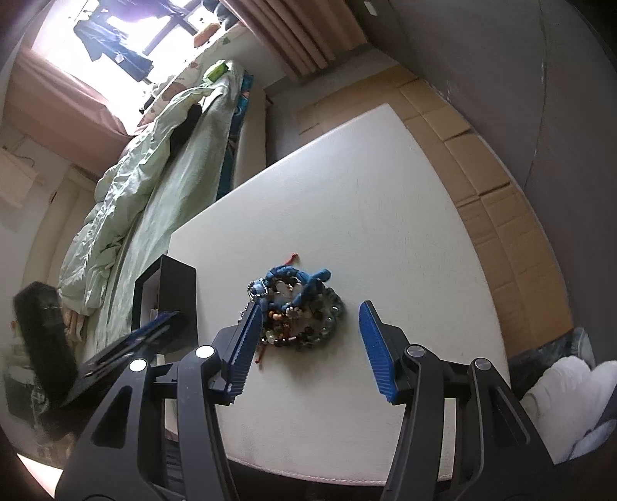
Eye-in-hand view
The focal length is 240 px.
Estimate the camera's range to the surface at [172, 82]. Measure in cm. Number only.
121.4
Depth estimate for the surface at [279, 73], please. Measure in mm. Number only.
1346
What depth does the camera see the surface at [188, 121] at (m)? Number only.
0.681
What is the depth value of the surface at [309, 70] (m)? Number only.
1.241
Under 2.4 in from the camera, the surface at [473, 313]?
No
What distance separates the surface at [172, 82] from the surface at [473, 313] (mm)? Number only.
2001
